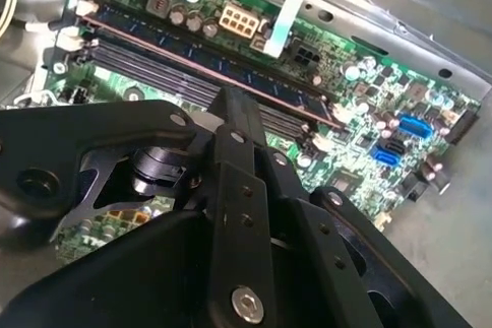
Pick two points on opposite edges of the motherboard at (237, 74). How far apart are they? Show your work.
Actual size: about 24.1 cm
Endpoints: (67, 5), (441, 157)
Size in the image = sqrt((441 - 67)^2 + (157 - 5)^2) = 404 px
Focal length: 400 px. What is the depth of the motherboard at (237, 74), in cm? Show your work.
Depth = focal length * actual size / size in the image = 400 * 24.1 / 404 = 23.9 cm
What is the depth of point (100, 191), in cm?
9.8
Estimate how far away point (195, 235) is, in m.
0.08
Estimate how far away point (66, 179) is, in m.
0.07
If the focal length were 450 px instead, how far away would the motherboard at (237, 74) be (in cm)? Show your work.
Depth = focal length * actual size / size in the image = 450 * 24.1 / 404 = 26.8 cm
